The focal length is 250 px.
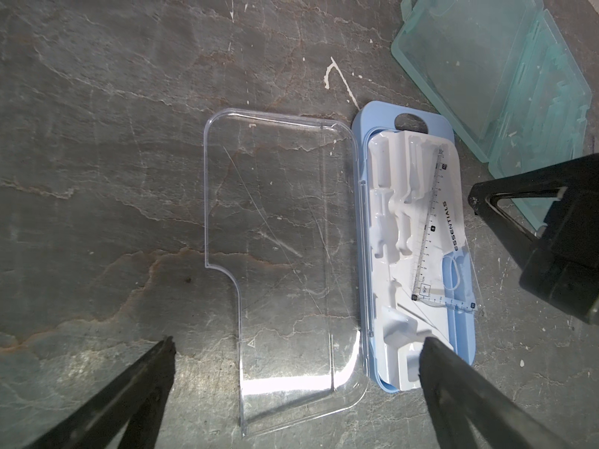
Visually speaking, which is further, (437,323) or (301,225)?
(437,323)

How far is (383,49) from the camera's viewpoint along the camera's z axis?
212 millimetres

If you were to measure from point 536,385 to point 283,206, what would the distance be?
1.110 feet

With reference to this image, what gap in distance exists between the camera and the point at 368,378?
0.623 feet

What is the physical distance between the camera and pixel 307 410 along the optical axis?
0.169 metres

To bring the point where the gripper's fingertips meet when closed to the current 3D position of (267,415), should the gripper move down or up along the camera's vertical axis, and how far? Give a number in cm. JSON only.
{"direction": "down", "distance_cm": 6.3}

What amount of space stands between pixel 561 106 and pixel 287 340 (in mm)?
466

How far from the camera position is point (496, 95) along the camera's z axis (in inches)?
11.00

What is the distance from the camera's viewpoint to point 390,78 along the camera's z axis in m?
0.213

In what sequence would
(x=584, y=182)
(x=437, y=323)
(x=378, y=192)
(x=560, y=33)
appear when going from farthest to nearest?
(x=560, y=33), (x=437, y=323), (x=378, y=192), (x=584, y=182)

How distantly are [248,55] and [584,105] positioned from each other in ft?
1.677

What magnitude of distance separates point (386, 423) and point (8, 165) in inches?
10.69

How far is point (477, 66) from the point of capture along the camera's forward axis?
26.8 cm

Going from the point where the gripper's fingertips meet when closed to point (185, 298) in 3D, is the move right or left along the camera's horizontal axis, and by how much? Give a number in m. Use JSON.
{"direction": "left", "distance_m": 0.064}

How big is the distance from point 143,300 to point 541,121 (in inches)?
18.17

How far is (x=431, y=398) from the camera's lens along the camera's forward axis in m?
0.088

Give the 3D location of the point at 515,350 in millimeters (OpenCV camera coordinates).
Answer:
(225, 122, 267)

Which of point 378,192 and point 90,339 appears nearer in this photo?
point 90,339

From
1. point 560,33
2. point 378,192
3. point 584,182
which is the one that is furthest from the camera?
point 560,33

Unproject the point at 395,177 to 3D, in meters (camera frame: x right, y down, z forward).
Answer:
(0.070, -0.033, 0.183)

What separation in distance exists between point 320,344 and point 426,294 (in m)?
0.089

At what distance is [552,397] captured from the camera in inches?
11.47

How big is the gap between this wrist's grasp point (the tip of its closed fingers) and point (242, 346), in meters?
0.069

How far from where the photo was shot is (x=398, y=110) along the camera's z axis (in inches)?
7.63

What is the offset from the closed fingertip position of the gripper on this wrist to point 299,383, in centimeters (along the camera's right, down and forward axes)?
(0.1, 5.0, 7.1)

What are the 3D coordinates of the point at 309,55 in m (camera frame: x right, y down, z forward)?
(0.007, -0.117, 0.181)

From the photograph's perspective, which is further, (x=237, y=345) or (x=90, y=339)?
(x=237, y=345)
